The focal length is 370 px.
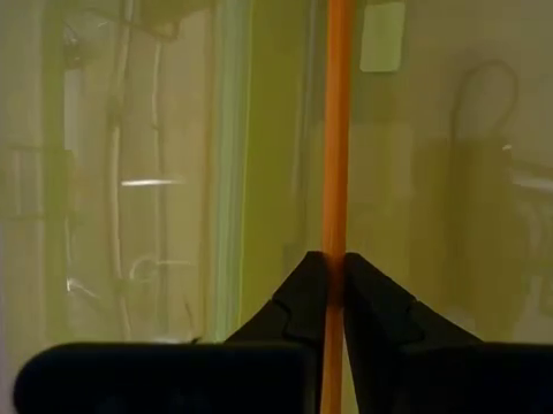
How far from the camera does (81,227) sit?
19.9cm

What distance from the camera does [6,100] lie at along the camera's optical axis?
0.213 meters

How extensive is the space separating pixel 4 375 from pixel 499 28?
307mm

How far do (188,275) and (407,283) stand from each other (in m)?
0.099

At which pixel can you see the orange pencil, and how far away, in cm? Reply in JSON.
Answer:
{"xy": [335, 138], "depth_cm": 11.1}

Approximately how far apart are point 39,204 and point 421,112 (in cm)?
19.7

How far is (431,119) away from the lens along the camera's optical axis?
0.136 meters

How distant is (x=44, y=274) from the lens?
0.209 metres

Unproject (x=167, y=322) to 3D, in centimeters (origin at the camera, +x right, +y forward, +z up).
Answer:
(-5.2, 18.2, -5.6)

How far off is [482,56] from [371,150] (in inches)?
2.00

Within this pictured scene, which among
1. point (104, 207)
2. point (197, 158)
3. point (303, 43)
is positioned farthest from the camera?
point (104, 207)

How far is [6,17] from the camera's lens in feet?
0.688

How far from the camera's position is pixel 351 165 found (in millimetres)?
148

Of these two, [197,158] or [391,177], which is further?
[197,158]

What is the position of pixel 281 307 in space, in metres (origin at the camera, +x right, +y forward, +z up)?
(0.001, 0.072, -0.019)

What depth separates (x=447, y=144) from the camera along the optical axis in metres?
0.135

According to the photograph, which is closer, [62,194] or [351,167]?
[351,167]

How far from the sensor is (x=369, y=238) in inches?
5.80
